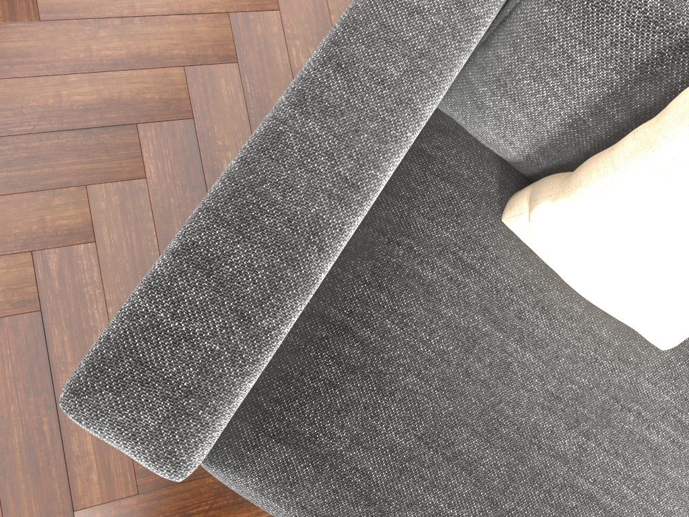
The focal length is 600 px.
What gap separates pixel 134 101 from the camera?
1431 millimetres

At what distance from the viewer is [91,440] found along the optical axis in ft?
4.30

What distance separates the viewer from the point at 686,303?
113cm

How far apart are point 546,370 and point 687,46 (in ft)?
2.05

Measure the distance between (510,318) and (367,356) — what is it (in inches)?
12.1

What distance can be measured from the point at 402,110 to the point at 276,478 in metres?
0.66

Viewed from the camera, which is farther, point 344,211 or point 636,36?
point 636,36

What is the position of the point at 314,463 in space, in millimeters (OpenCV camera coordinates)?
(-53, 341, 1059)

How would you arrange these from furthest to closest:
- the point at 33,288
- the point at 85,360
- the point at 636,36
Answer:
the point at 33,288 > the point at 636,36 > the point at 85,360

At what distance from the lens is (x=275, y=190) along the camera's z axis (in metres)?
0.82

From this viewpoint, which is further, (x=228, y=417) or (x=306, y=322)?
(x=306, y=322)

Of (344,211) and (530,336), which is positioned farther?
(530,336)

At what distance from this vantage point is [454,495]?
111 centimetres

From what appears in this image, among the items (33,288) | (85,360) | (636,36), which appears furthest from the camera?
(33,288)

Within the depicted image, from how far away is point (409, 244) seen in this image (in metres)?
1.16

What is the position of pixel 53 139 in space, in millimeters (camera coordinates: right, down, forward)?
(-669, -305, 1371)

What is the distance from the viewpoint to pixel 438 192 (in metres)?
1.20

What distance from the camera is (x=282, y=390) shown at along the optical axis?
107cm

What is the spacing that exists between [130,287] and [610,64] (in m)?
1.08

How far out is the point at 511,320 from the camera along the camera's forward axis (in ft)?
3.91

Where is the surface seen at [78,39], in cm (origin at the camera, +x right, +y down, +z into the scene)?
(-63, -55, 141)

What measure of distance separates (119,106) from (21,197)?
31 cm

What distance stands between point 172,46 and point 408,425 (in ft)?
3.50
